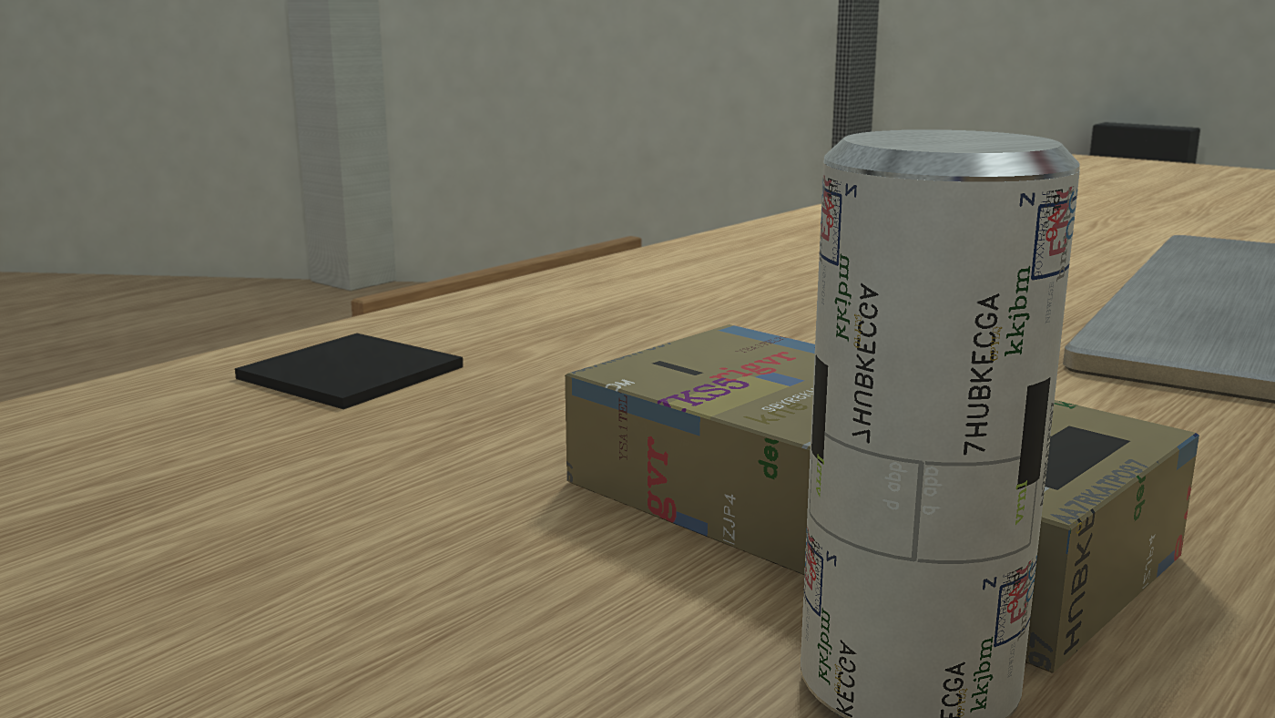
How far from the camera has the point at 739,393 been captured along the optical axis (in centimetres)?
37.6

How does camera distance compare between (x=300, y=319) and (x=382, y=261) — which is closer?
(x=300, y=319)

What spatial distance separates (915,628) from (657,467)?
0.137 m

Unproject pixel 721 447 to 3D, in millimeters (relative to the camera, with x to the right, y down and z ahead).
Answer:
(26, 27, 353)

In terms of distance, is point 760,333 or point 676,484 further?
point 760,333

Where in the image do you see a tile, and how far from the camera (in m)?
(349, 370), 0.518 m

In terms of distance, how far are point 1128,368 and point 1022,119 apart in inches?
119.79

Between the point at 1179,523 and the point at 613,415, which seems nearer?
the point at 1179,523

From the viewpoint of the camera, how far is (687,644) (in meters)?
0.305

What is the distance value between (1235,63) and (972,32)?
0.733 m

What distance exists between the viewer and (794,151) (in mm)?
3435

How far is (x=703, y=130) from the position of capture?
344.6 centimetres

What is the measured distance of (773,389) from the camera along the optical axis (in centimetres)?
37.9

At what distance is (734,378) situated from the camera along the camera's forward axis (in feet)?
1.281

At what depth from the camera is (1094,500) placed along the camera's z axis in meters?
0.294

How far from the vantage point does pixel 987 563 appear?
24.7 centimetres

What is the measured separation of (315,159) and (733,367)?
3.331 metres

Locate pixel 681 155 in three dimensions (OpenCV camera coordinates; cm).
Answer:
(13.3, -61.4, 347.4)
